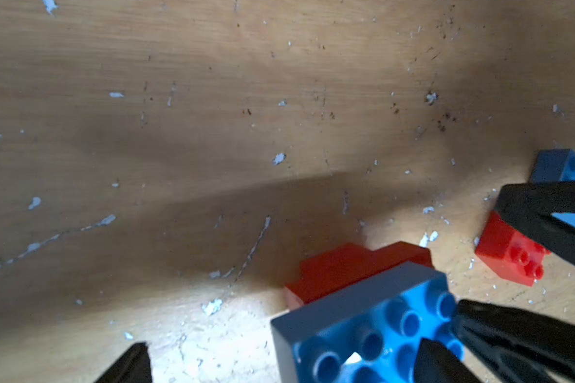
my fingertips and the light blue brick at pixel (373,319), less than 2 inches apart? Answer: yep
